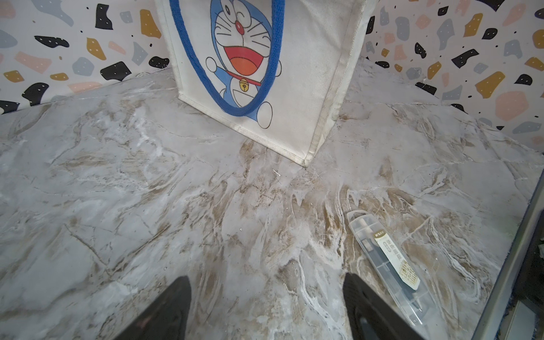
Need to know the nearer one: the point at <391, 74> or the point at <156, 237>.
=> the point at <156, 237>
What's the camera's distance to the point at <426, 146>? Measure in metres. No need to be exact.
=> approximately 0.39 m
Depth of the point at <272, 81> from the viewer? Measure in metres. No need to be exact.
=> approximately 0.25 m
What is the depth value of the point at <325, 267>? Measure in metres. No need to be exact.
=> approximately 0.25 m
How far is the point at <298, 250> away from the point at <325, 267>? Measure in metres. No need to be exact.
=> approximately 0.04 m
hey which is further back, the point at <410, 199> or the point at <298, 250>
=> the point at <410, 199>
